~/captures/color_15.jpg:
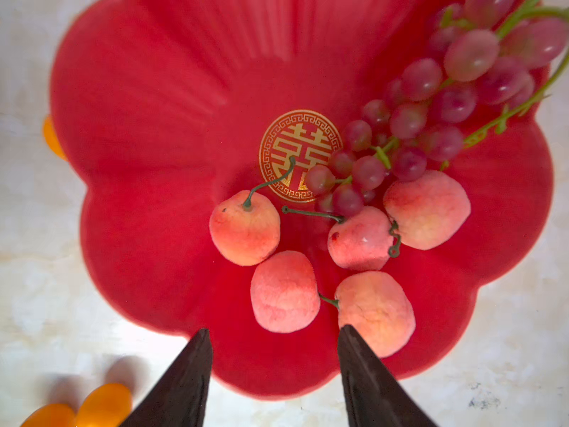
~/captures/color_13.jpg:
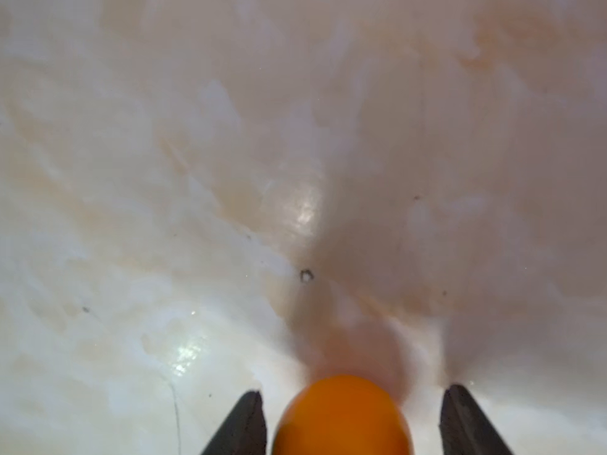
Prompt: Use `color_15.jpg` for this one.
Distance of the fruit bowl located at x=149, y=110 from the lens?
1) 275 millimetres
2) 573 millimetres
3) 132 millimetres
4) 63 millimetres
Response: 3

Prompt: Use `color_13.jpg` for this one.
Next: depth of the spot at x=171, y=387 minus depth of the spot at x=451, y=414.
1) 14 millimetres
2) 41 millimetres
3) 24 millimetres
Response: 2

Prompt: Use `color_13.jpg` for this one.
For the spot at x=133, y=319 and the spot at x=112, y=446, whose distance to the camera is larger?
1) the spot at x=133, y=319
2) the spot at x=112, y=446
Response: 2

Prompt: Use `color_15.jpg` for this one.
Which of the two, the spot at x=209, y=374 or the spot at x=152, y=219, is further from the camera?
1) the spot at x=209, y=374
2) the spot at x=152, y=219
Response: 2

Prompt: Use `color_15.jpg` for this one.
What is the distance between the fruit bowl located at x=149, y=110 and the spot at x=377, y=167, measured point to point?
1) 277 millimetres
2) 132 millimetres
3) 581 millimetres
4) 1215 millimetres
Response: 2

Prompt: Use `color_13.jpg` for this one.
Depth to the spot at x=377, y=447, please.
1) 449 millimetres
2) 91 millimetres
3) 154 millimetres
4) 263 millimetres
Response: 2

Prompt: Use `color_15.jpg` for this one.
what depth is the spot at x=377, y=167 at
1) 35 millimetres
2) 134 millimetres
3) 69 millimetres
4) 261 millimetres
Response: 2

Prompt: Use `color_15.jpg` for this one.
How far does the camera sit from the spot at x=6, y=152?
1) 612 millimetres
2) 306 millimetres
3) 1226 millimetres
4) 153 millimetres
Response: 4

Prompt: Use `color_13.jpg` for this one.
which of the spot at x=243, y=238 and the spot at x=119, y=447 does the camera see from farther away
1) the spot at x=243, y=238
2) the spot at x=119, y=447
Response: 2

